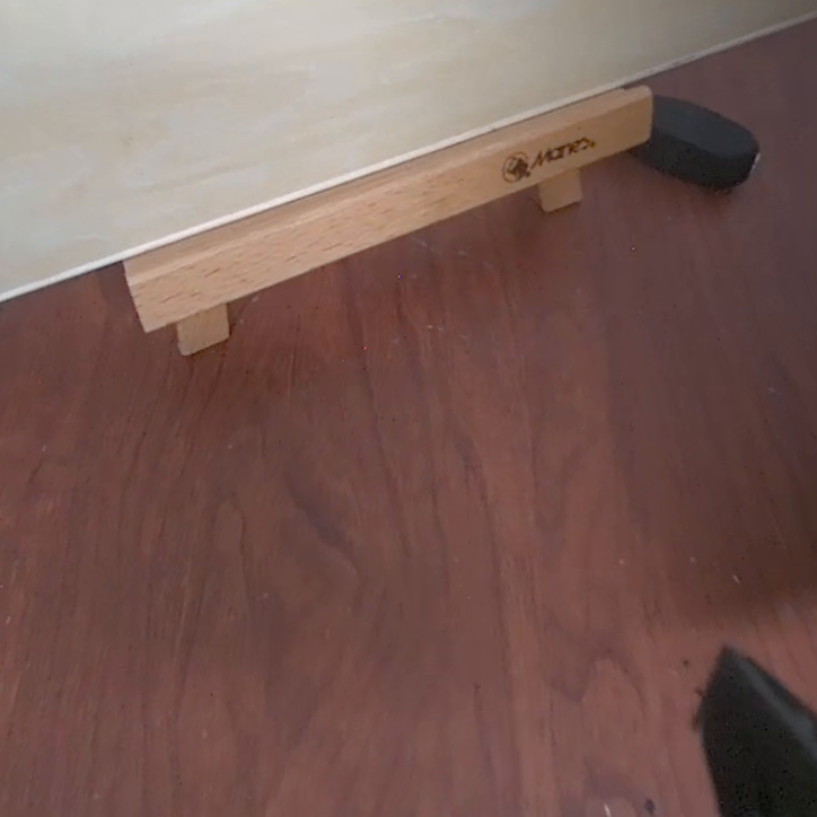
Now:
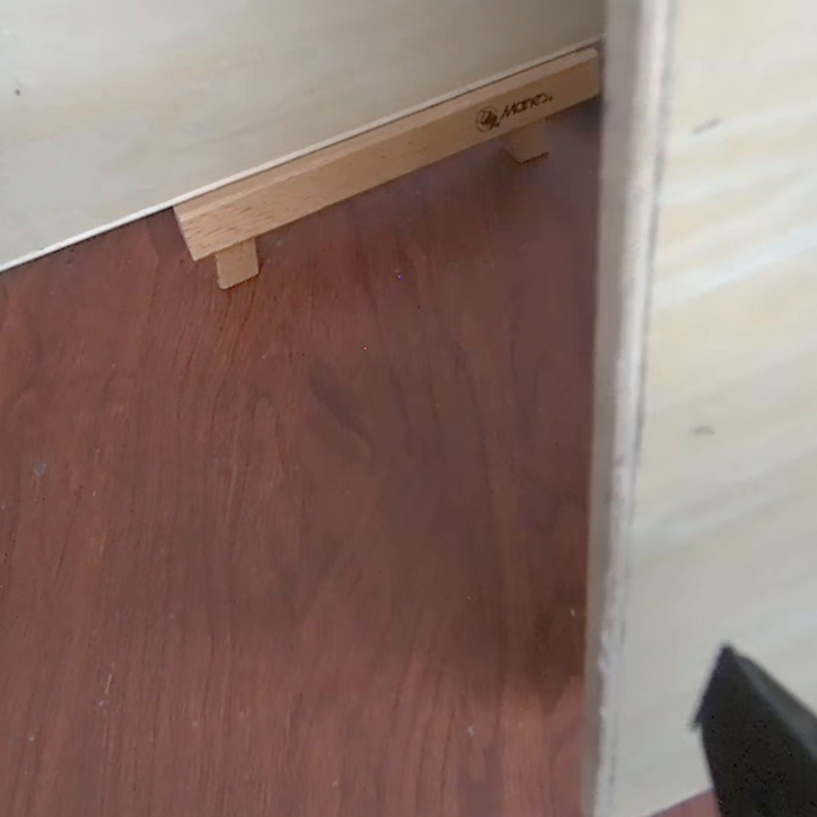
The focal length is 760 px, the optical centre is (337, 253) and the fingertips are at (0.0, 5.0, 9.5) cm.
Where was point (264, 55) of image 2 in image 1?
[243, 80]
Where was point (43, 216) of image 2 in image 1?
out of view
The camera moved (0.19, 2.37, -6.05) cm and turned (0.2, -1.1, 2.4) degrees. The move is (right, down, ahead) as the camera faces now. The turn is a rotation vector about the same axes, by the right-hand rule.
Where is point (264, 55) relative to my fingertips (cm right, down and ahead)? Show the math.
Same point in image 1: (243, 80)
Lens distortion: small, but non-square pixels can throw off triangulation
Depth by eye: about 29.4 cm
Right of the camera: about -2.8 cm
Down from the camera: about -7.2 cm
From the fingertips = (right, down, depth) - fingertips = (-2.8, -7.2, 29.4) - (0.0, 5.0, 9.5) = (-2.8, -12.2, 19.9) cm
Would closing now pinch that exact spot? no
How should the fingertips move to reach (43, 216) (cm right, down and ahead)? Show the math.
Same point in image 1: out of view, so can't triangulate
Depth by eye: about 29.5 cm
Right of the camera = (x - centre x) * depth / focal length = (43 - 337) * 29.5 / 760 = -11.4 cm
Down from the camera = (y - centre y) * depth / focal length = (216 - 253) * 29.5 / 760 = -1.4 cm
From the fingertips = (right, down, depth) - fingertips = (-11.4, -1.4, 29.5) - (0.0, 5.0, 9.5) = (-11.4, -6.4, 20.0) cm
Would closing now pinch that exact spot? no
